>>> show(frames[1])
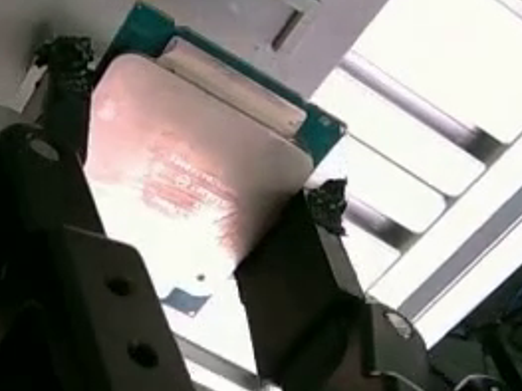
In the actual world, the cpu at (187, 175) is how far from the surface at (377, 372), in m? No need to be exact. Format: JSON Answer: {"result_m": 0.05}
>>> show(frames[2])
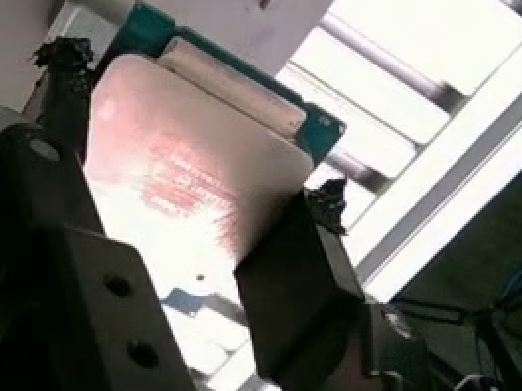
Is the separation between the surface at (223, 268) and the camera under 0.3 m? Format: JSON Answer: {"result": true}
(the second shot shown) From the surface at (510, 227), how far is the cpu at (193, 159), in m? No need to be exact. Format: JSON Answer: {"result_m": 1.28}
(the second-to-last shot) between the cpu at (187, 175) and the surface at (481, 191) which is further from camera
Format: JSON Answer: {"result": "surface at (481, 191)"}
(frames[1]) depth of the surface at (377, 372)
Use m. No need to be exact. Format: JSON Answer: {"result_m": 0.11}
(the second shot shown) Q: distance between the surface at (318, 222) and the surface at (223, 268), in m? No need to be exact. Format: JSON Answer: {"result_m": 0.02}
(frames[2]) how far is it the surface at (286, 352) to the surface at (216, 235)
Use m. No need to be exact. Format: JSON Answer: {"result_m": 0.03}
